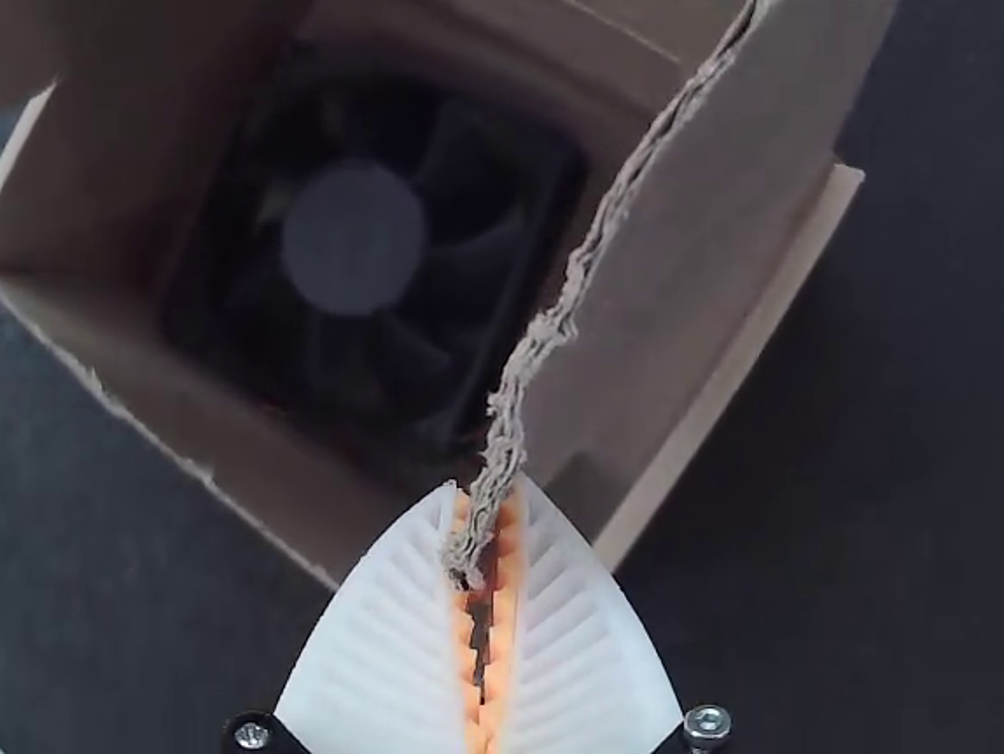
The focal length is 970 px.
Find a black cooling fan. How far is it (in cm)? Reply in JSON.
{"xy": [371, 273], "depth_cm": 25.5}
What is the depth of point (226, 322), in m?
0.268
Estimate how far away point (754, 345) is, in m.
0.172
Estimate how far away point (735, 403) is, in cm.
25.6
